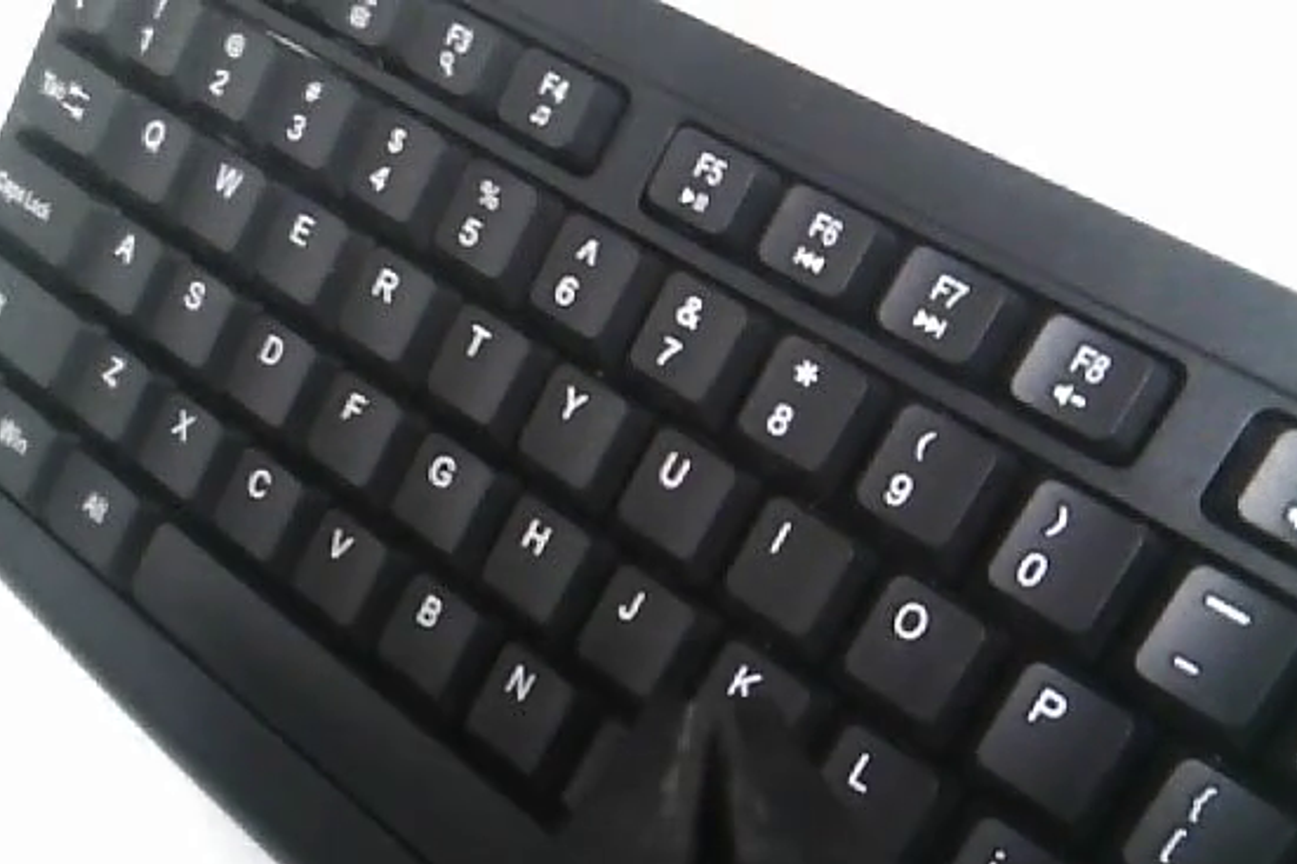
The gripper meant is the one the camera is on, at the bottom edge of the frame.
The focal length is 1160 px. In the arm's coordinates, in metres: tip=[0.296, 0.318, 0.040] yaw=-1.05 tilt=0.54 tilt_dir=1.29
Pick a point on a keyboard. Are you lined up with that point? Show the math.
Keyboard: at (448, 382)
Going straight down, the gripper lands at: (797, 786)
Gap right in the image ≈ -0.056 m
Gap up in the image ≈ 0.054 m
Image right, in the arm's axes = (cos(yaw), sin(yaw)) = (cos(-1.05), sin(-1.05)) = (0.498, -0.867)
Image up, in the arm's axes = (-sin(yaw), cos(yaw)) = (0.867, 0.498)
Move = gap right × image right + gap up × image up = -0.056 × (0.498, -0.867) + 0.054 × (0.867, 0.498) = (0.019, 0.075) m
Target = tip + move = (0.296, 0.318) + (0.019, 0.075) = (0.315, 0.393) m
Distance to move = √(0.019² + 0.075²) = 0.077 m
Lined up (within 0.02 m)? 0.077 ≥ 0.02, so no
